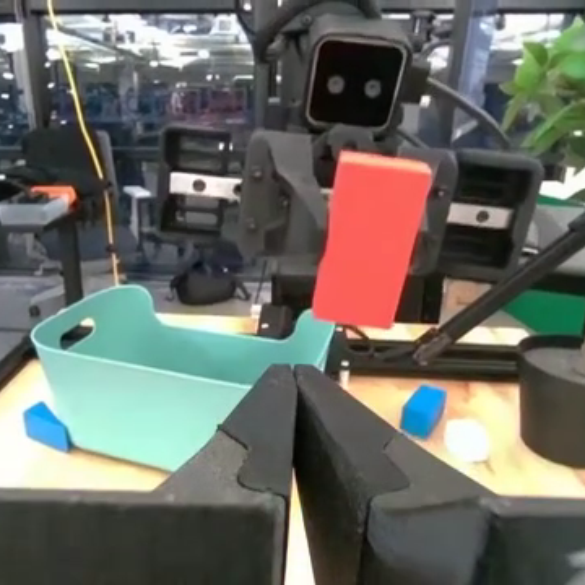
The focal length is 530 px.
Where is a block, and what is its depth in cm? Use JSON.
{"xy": [46, 429], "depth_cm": 51.8}
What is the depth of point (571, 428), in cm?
47.8
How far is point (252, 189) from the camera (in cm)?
25.7
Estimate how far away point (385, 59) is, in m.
0.255
